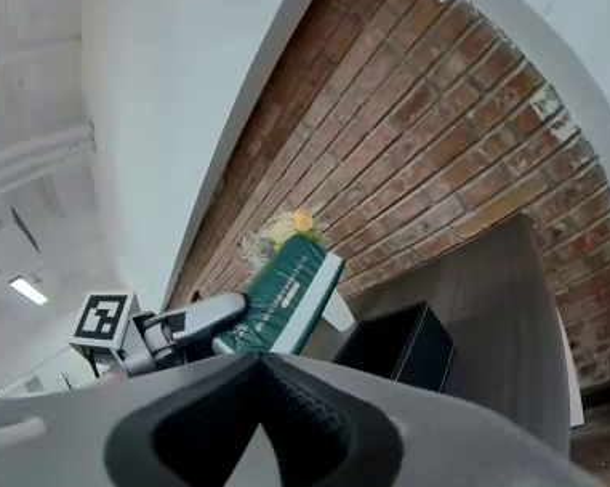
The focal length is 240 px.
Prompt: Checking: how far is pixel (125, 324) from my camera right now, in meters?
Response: Roughly 0.179 m.

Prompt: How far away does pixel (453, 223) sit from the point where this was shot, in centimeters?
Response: Roughly 55.1 cm.

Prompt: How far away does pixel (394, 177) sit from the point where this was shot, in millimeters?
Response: Roughly 583 mm.

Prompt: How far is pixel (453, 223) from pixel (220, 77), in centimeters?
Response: Roughly 70.6 cm.

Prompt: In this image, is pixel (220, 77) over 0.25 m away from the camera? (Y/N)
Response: Y.

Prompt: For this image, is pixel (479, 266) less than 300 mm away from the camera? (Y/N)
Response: N.

